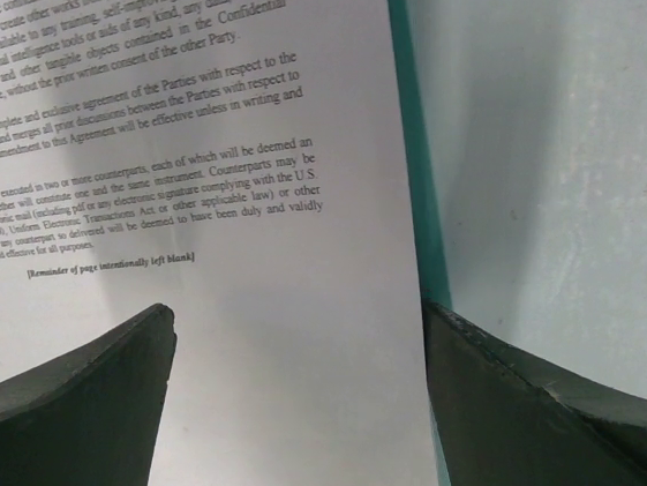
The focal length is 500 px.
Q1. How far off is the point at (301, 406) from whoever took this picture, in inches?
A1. 6.9in

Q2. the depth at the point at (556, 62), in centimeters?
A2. 11.8cm

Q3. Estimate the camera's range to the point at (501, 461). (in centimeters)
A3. 9.2cm

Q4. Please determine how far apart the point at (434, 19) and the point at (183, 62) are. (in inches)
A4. 2.6in

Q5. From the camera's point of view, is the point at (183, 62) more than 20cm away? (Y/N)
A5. N

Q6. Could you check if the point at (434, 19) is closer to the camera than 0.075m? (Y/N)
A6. N

